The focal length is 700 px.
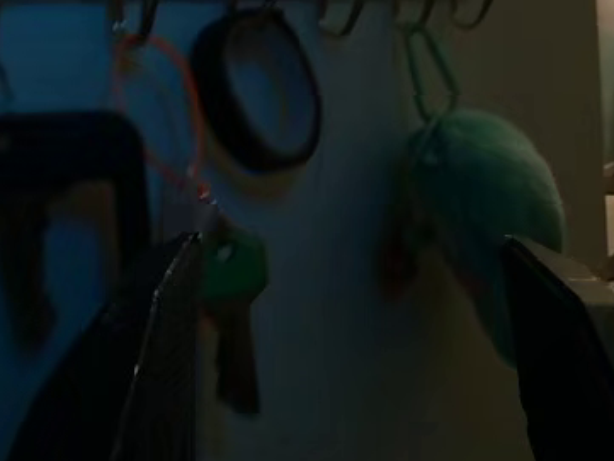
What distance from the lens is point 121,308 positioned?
0.281ft

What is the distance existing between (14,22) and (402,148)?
14.5 cm

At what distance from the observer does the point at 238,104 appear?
189 mm

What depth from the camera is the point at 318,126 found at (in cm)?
21.7

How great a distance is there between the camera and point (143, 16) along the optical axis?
0.166 metres

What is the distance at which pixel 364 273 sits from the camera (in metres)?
0.235

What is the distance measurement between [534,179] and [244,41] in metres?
0.106

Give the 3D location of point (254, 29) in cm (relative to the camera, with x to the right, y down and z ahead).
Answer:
(-1.5, -5.8, 19.6)

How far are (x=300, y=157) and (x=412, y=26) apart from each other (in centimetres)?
8.1

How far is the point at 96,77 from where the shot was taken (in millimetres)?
155

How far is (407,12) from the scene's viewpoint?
251 mm

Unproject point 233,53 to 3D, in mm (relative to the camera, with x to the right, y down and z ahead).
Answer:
(-20, -49, 189)

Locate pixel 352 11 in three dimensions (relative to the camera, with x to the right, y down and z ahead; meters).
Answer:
(0.016, -0.074, 0.230)

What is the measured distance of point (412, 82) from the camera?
25.4 cm

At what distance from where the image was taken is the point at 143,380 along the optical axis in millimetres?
79

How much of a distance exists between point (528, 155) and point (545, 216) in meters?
0.023
